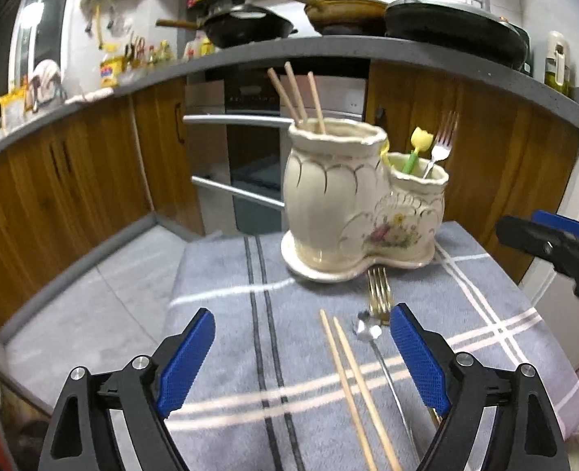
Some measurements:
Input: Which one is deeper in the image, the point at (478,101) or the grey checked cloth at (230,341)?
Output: the point at (478,101)
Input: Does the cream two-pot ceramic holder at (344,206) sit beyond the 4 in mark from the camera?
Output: yes
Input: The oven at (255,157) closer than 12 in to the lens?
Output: no
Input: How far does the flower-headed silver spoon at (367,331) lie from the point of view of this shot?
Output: 20.4 cm
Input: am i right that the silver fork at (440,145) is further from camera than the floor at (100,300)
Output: no
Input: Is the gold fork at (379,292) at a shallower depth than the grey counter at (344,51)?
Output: yes
